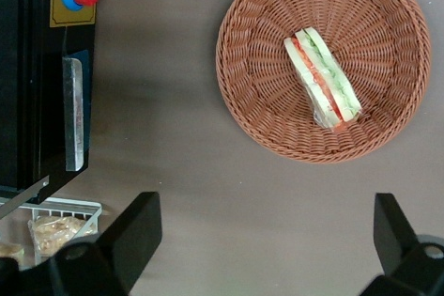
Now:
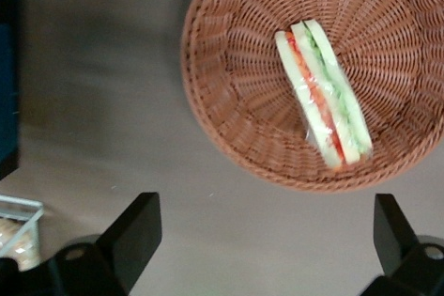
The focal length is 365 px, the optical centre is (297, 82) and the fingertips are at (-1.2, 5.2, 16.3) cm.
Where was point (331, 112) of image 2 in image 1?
[329, 88]
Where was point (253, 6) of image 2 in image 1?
[266, 22]
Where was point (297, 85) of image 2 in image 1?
[303, 73]
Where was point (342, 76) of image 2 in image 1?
[335, 63]
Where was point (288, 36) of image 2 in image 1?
[293, 40]
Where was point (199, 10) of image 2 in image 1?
[228, 26]
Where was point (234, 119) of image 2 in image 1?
[257, 111]
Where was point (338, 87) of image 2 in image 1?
[333, 71]
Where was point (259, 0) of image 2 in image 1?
[270, 18]
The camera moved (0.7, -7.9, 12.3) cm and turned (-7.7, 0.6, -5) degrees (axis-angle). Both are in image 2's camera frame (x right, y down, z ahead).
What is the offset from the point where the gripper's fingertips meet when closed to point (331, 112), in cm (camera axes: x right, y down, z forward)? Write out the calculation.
Match in image 1: (329, 88)
Lens distortion: small
Without the rotation = (329, 88) rotated by (7.7, -0.6, 5) degrees = (327, 41)
Parallax in y = 41 - 112 = -71 px
Pixels from centre = 41 - 82 = -41 px
Depth = (focal length * move down - pixels from centre * move ahead) / parallax = (365 * (-7.9) - (-41) * 12.3) / (-71) = (-2883.5 - (-504.3)) / (-71) = -2379.2 / (-71) = 33.5 cm
Right of the camera = (x - centre x) * depth / focal length = (331 - 297) * 33.5 / 365 = 3.1 cm
Down from the camera = (y - centre y) * depth / focal length = (112 - 82) * 33.5 / 365 = 2.8 cm
Offset = (right, down, depth) - fingertips = (3.1, 2.8, 33.5) - (-1.2, 5.2, 16.3) = (4.3, -2.4, 17.2) cm
Between the fingers? no
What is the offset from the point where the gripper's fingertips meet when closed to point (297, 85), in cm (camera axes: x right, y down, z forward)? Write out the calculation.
Match in image 1: (303, 73)
Lens distortion: small
Without the rotation = (303, 73) rotated by (7.7, -0.6, 5) degrees = (302, 24)
Parallax in y = 24 - 85 = -61 px
Pixels from centre = 24 - 82 = -58 px
Depth = (focal length * move down - pixels from centre * move ahead) / parallax = (365 * (-7.9) - (-58) * 12.3) / (-61) = (-2883.5 - (-713.4)) / (-61) = -2170.1 / (-61) = 35.6 cm
Right of the camera = (x - centre x) * depth / focal length = (297 - 297) * 35.6 / 365 = 0.0 cm
Down from the camera = (y - centre y) * depth / focal length = (85 - 82) * 35.6 / 365 = 0.3 cm
Offset = (right, down, depth) - fingertips = (0.0, 0.3, 35.6) - (-1.2, 5.2, 16.3) = (1.2, -4.9, 19.3) cm
Between the fingers? no
